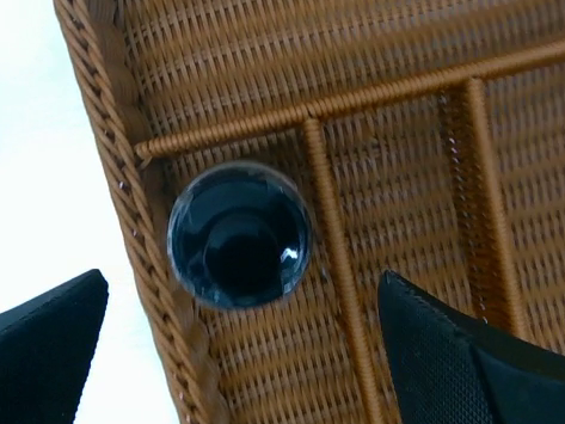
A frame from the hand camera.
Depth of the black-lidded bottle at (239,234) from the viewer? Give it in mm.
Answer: 169 mm
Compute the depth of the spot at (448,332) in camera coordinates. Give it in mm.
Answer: 94 mm
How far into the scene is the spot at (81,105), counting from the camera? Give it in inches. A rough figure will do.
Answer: 11 in
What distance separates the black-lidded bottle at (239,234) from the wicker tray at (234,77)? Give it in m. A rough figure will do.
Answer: 0.14 m
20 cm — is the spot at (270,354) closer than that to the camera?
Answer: No
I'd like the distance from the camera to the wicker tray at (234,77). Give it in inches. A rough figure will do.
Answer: 11 in
